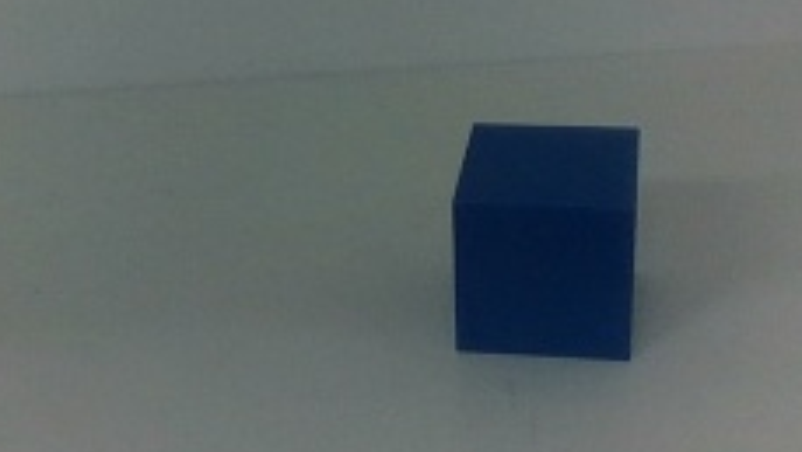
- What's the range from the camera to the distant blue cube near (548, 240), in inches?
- Around 17.4 in.
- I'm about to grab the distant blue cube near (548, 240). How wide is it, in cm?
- I'd put it at 5.0 cm.
